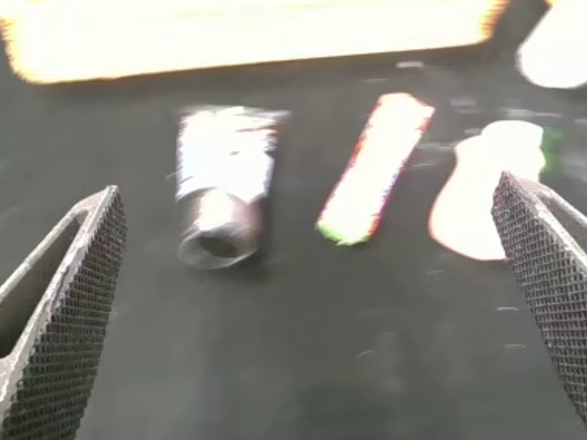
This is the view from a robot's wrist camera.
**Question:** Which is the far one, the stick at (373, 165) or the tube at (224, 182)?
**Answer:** The stick, it's more distant.

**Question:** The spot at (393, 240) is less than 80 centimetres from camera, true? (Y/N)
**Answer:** Y.

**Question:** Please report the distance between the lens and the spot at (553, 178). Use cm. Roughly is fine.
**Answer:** About 41 centimetres.

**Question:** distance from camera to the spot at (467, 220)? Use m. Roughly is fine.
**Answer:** Approximately 0.35 metres.

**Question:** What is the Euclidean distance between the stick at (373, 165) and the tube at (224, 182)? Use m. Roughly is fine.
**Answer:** That's roughly 0.11 metres.

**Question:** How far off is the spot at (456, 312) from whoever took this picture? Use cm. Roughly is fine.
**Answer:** I'd say 35 centimetres.

